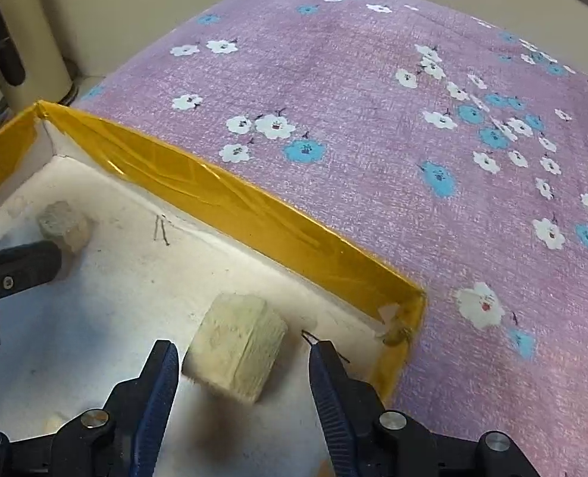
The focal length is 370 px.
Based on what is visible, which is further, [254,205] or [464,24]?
[464,24]

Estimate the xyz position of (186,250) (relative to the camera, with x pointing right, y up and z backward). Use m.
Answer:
(-0.050, -0.006, -0.165)

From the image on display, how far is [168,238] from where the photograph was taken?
16.7 centimetres

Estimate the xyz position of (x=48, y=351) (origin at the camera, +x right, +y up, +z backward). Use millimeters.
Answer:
(-108, -51, -131)

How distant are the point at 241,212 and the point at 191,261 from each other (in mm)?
36

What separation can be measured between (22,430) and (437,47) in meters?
0.42

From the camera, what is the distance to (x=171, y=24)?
123.3cm

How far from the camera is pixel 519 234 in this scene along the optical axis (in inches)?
7.42

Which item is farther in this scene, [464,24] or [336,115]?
[464,24]

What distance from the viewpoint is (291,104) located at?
239 mm

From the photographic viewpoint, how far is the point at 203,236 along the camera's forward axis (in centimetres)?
16.9

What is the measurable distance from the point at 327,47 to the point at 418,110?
0.10 meters

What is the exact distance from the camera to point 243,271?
16.2cm

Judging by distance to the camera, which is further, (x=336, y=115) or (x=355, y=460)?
(x=336, y=115)

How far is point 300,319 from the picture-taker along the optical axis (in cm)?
15.2

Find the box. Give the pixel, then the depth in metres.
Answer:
[5,394], 0.116 metres

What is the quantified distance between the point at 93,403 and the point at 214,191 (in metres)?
0.10

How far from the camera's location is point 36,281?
124mm
